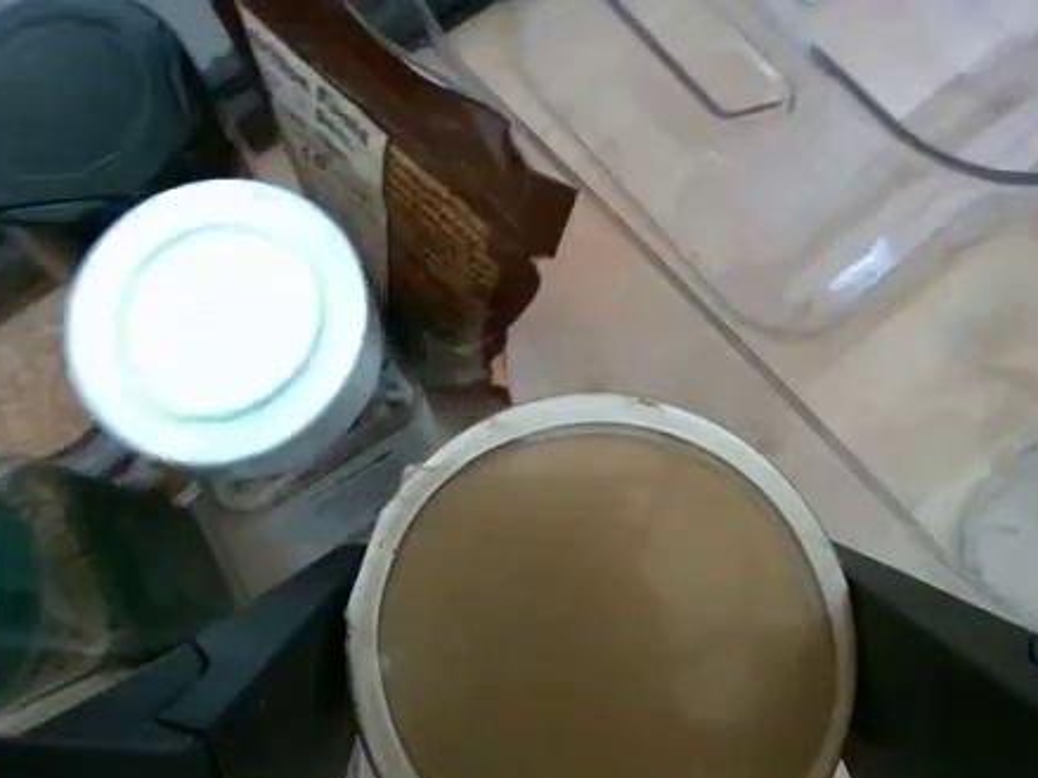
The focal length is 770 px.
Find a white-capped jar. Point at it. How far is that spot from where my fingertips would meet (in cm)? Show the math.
Where the fingertips would meet: pixel (576, 566), depth ≈ 11.0 cm
White-capped jar: pixel (232, 370), depth ≈ 10.3 cm
Forward = object depth - fingertip depth = 10.3 - 11.0 = -0.7 cm
Right of the fingertips ≈ -4.7 cm
Down from the fingertips ≈ -2.7 cm
Straight-line distance = sqrt(forward^2 + right^2 + down^2) = sqrt((-0.7)^2 + (-4.7)^2 + (-2.7)^2) = 5.5 cm
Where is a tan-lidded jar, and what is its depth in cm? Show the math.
Location: (601, 606)
Edges: (351, 623), (850, 623)
Size in pixels = 850 - 351 = 499 px
Actual size ≈ 5.6 cm
Depth = focal length * actual size / size in pixels = 770 * 5.6 / 499 = 8.6 cm
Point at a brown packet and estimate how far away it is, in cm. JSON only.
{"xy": [412, 169], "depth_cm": 11.5}
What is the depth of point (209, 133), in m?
0.118
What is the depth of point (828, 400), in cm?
22.0
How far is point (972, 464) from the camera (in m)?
0.217
